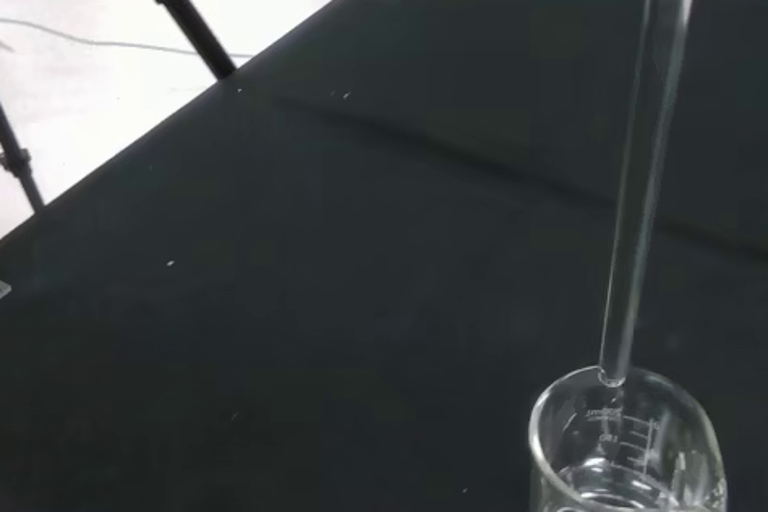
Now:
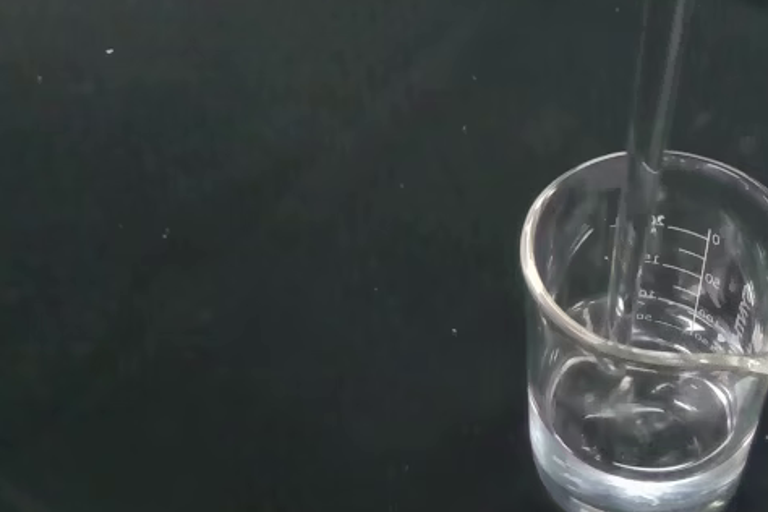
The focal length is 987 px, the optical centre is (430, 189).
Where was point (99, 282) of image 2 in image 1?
[183, 456]
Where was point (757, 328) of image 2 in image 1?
[686, 488]
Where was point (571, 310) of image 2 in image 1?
[560, 473]
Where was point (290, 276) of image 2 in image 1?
[334, 449]
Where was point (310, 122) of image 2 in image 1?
[338, 323]
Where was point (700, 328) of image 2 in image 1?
[648, 487]
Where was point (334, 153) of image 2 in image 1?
[359, 348]
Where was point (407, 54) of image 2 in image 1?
[410, 266]
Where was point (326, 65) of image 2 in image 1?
[347, 275]
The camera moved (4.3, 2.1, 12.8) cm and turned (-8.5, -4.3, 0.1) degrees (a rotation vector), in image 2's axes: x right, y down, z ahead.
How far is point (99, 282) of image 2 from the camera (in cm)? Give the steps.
Match in image 1: (183, 456)
Lens distortion: small
With the camera's turn undone = (183, 456) rotated by (8.5, 4.3, -0.1) degrees = (267, 301)
Shift in x = 267 - 99 = 168 px
Pixels from centre = 267 - 430 = -163 px
Depth = (focal length * move right - pixels from centre * move ahead) / shift = (987 * 4.3 - (-163) * 12.8) / 168 = (4244.1 - (-2086.4)) / 168 = 6330.5 / 168 = 37.7 cm
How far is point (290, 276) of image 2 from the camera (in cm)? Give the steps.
Match in image 1: (334, 449)
Lens distortion: small
With the camera's turn undone = (334, 449) rotated by (8.5, 4.3, -0.1) degrees = (410, 296)
Shift in x = 410 - 290 = 120 px
Pixels from centre = 410 - 430 = -20 px
Depth = (focal length * move right - pixels from centre * move ahead) / shift = (987 * 4.3 - (-20) * 12.8) / 120 = (4244.1 - (-256)) / 120 = 4500.1 / 120 = 37.5 cm
